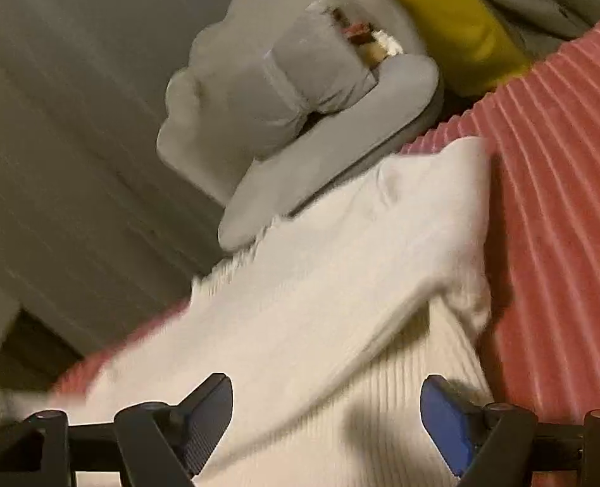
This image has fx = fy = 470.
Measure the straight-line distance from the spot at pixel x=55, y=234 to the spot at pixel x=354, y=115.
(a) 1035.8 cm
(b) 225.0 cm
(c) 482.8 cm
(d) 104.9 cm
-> (d) 104.9 cm
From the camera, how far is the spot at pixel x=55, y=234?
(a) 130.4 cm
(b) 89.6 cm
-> (a) 130.4 cm
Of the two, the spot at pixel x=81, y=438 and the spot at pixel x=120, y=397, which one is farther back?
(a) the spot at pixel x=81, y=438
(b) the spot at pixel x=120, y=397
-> (b) the spot at pixel x=120, y=397
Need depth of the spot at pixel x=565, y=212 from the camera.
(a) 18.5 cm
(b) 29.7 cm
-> (a) 18.5 cm
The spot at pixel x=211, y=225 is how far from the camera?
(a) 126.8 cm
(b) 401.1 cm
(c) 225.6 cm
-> (a) 126.8 cm
